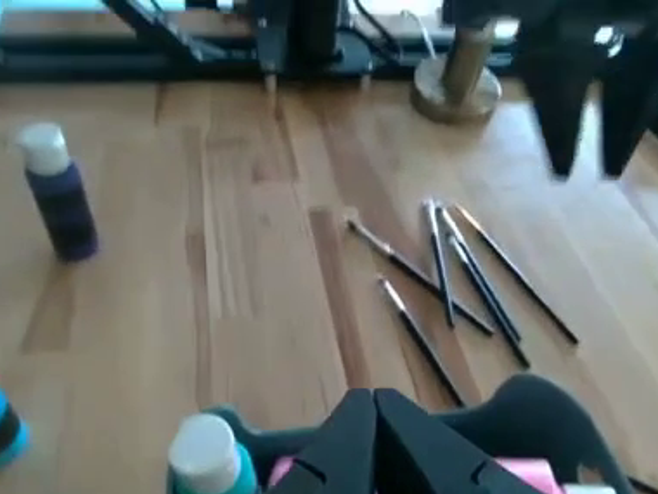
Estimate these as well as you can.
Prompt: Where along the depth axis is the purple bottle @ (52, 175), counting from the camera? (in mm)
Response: Roughly 371 mm.

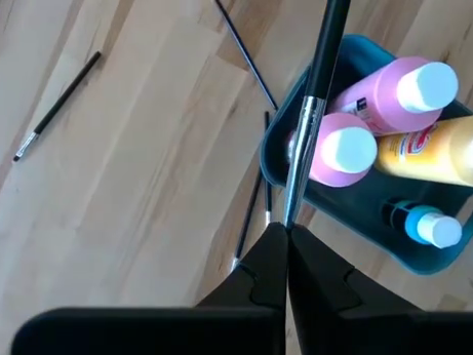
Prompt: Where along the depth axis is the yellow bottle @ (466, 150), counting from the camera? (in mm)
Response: Roughly 218 mm.

